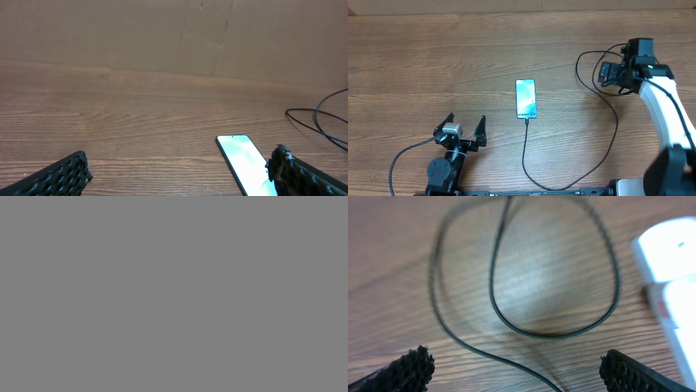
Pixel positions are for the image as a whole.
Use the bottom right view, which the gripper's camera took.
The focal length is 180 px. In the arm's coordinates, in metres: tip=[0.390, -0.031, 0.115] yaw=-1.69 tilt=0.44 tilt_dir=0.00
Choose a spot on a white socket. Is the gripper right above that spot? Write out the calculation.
White socket: pixel (669, 256)
Spot straight below the gripper: (526, 322)
Offset right in the image ≈ 0.152 m
Offset up in the image ≈ 0.076 m
Image right, in the arm's axes = (cos(yaw), sin(yaw)) = (cos(-1.69), sin(-1.69)) = (-0.119, -0.993)
Image up, in the arm's axes = (-sin(yaw), cos(yaw)) = (0.993, -0.119)
Move = offset right × image right + offset up × image up = 0.152 × (-0.119, -0.993) + 0.076 × (0.993, -0.119) = (0.057, -0.160) m
Goal = tip + move = (0.390, -0.031) + (0.057, -0.160) = (0.447, -0.191) m
Distance to move = √(0.057² + (-0.160)²) = 0.170 m
Lined up (within 0.02 m)? 0.170 ≥ 0.02, so no
